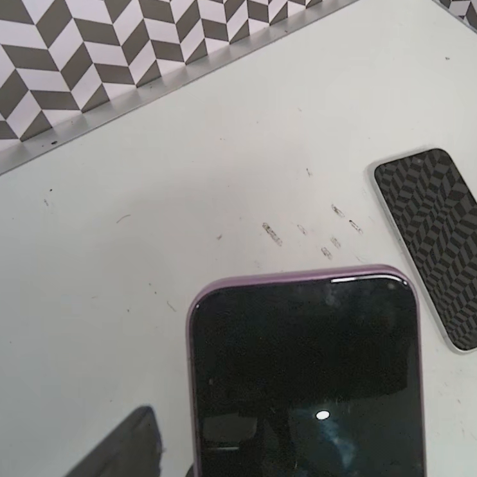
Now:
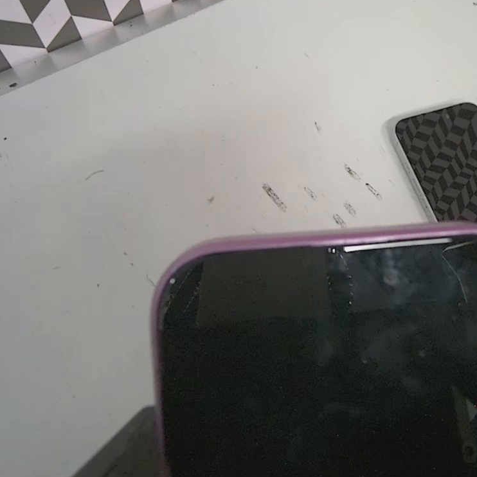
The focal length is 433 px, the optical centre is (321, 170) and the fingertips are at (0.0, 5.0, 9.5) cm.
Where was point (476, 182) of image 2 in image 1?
[442, 216]
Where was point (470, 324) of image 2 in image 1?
[397, 344]
